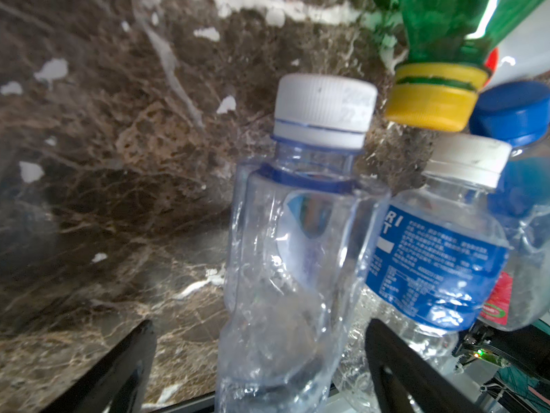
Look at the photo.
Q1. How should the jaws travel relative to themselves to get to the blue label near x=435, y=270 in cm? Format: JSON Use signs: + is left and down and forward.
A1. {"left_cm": -8.6, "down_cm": -1.0, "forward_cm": 2.2}

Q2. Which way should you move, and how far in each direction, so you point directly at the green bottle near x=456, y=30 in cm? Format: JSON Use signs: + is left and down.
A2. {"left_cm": -7.2, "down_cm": -10.1}

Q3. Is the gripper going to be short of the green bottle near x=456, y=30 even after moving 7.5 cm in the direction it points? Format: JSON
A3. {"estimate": false}

